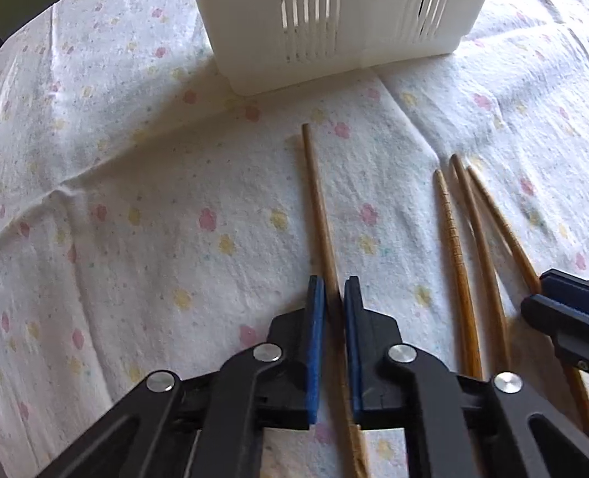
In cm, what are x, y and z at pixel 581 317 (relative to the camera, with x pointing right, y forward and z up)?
(10.4, 9.1, -3.3)

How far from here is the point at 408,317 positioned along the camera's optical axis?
12.6cm

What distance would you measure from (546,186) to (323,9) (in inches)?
5.33

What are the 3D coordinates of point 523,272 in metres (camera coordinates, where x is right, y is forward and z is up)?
(0.100, 0.125, -0.017)

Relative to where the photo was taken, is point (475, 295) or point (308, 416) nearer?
point (308, 416)

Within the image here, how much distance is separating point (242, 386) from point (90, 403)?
108 mm

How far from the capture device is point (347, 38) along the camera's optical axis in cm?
13.1

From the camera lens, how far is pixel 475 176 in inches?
5.40

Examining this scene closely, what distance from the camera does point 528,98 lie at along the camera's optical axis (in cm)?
14.7

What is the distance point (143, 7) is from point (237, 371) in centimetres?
24.9

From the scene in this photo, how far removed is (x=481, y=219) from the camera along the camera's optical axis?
13.3cm

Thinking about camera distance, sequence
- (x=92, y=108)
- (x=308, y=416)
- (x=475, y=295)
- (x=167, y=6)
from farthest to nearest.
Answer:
(x=167, y=6) > (x=92, y=108) > (x=475, y=295) > (x=308, y=416)

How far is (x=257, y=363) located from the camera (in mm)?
80

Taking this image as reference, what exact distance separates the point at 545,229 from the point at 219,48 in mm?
168

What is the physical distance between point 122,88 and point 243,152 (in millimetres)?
93

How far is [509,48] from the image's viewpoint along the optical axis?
0.16 meters

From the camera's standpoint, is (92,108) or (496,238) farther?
(92,108)

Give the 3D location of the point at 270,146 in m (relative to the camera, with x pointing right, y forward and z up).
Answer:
(-0.011, 0.148, 0.041)

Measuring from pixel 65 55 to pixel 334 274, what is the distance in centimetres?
24.7

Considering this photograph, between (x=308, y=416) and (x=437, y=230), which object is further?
(x=437, y=230)

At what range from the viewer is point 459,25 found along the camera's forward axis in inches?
5.25

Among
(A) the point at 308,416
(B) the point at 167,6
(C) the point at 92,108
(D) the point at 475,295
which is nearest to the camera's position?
(A) the point at 308,416

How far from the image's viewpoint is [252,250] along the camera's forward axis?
0.14m
